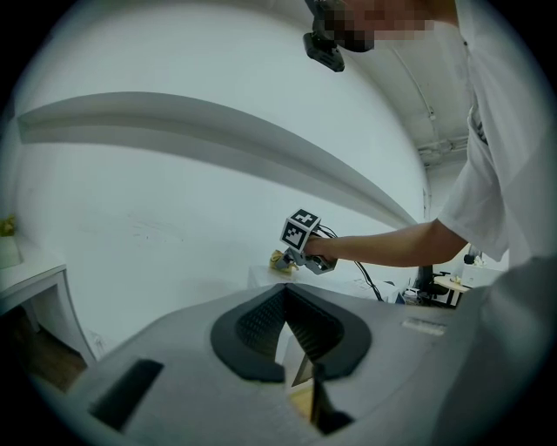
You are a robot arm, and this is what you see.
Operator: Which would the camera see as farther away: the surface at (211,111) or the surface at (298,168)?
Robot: the surface at (298,168)
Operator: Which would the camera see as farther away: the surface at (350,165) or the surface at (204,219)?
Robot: the surface at (350,165)
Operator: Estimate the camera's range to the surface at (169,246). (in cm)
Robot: 40.4 centimetres
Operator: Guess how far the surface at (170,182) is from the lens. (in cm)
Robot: 40.1 centimetres
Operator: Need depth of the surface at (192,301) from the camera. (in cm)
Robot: 43.4 centimetres
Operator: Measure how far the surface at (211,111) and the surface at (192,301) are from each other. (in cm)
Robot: 74.3 centimetres
